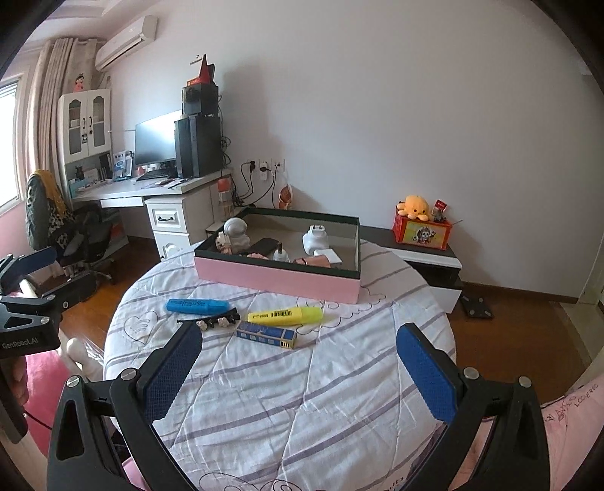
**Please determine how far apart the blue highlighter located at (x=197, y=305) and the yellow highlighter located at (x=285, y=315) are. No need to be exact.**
Measured in 3D, the distance from the blue highlighter located at (x=197, y=305) to the yellow highlighter located at (x=285, y=315) is 133 mm.

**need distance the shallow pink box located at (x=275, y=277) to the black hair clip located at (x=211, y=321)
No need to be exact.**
Taking depth into account, the shallow pink box located at (x=275, y=277) and the black hair clip located at (x=211, y=321) are 119 mm apart.

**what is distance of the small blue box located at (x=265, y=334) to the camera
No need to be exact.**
From the viewpoint of this photo, the small blue box located at (x=265, y=334) is 282 mm away.

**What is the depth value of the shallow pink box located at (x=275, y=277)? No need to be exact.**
The shallow pink box located at (x=275, y=277) sits 361 mm from the camera.

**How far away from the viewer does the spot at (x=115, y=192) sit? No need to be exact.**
Looking through the camera, the spot at (x=115, y=192) is about 1158 mm away.

